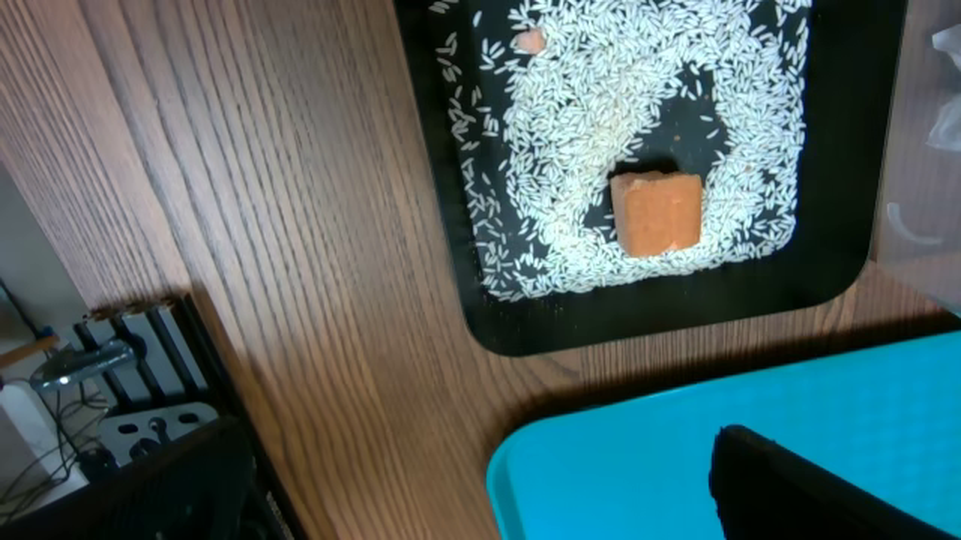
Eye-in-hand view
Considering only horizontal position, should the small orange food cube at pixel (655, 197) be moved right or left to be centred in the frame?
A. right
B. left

B

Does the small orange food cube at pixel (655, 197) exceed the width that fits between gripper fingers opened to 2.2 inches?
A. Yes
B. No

B

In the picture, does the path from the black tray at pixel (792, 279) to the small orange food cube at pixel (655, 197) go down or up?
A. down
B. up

B

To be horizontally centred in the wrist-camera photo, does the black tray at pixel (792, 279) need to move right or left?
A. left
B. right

A

